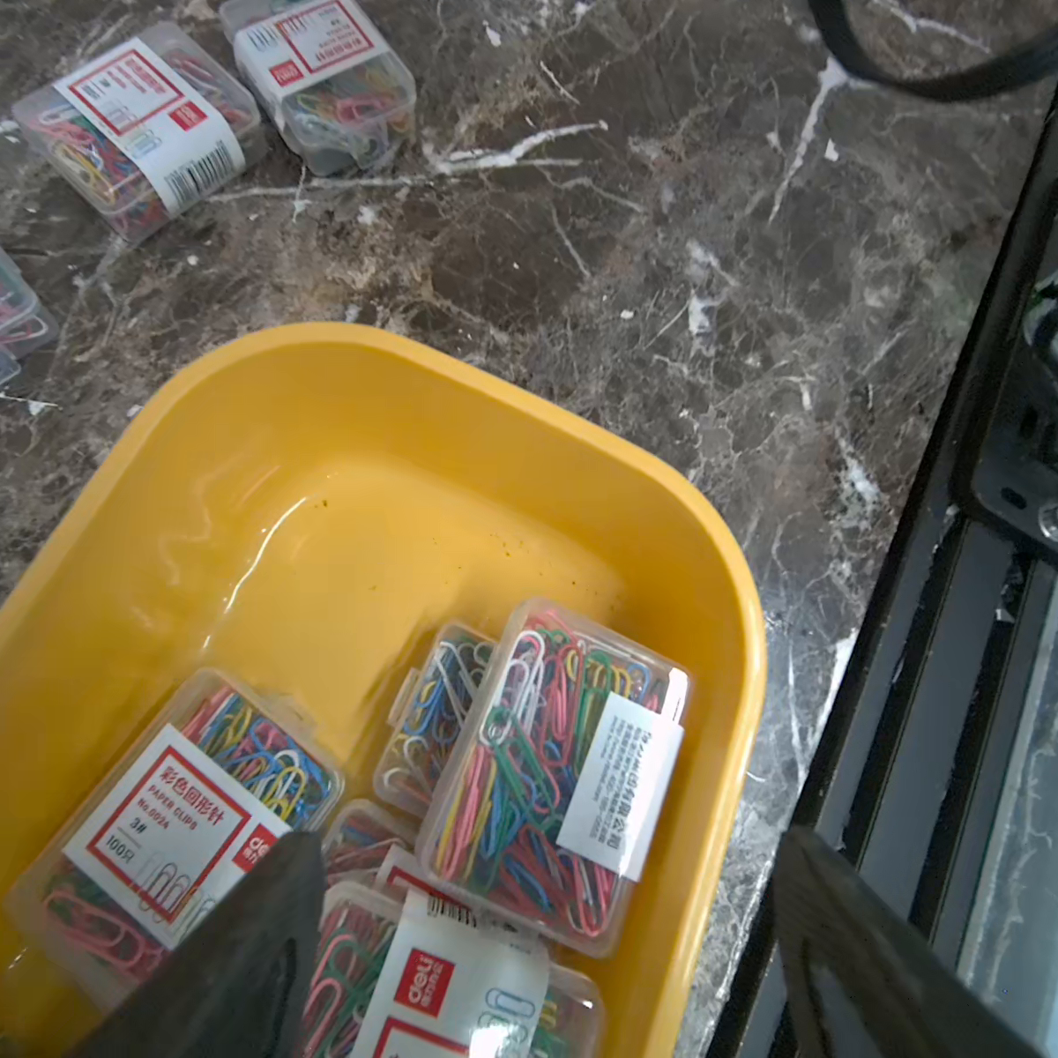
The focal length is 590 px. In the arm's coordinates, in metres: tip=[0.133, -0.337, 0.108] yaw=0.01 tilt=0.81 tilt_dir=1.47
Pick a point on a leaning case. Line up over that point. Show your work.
Leaning case: pixel (551, 771)
Where the gripper would land: (523, 824)
Gap right in the image ≈ 0.007 m
Gap up in the image ≈ 0.011 m
Image right, in the arm's axes = (cos(yaw), sin(yaw)) = (cos(0.01), sin(0.01)) = (1.000, 0.010)
Image up, in the arm's axes = (-sin(yaw), cos(yaw)) = (-0.010, 1.000)
Move = gap right × image right + gap up × image up = 0.007 × (1.000, 0.010) + 0.011 × (-0.010, 1.000) = (0.007, 0.011) m
New position = tip + move = (0.133, -0.337) + (0.007, 0.011) = (0.140, -0.326) m
Distance to move = √(0.007² + 0.011²) = 0.013 m
Lined up before the move (within 0.02 m)? 0.013 < 0.02, so yes
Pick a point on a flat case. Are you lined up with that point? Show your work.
Flat case: pixel (182, 807)
Where the gripper would land: (523, 824)
Gap right in the image ≈ -0.087 m
Gap up in the image ≈ 0.003 m
Image right, in the arm's axes = (cos(yaw), sin(yaw)) = (cos(0.01), sin(0.01)) = (1.000, 0.010)
Image up, in the arm's axes = (-sin(yaw), cos(yaw)) = (-0.010, 1.000)
Move = gap right × image right + gap up × image up = -0.087 × (1.000, 0.010) + 0.003 × (-0.010, 1.000) = (-0.087, 0.002) m
New position = tip + move = (0.133, -0.337) + (-0.087, 0.002) = (0.046, -0.335) m
Distance to move = √((-0.087)² + 0.002²) = 0.087 m
Lined up (within 0.02 m)? 0.087 ≥ 0.02, so no
